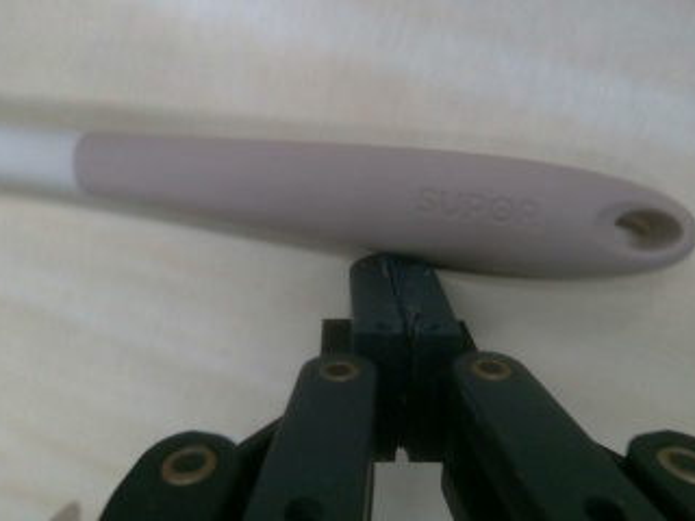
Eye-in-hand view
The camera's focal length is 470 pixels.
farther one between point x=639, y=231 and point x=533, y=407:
point x=639, y=231
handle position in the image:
x=396, y=200
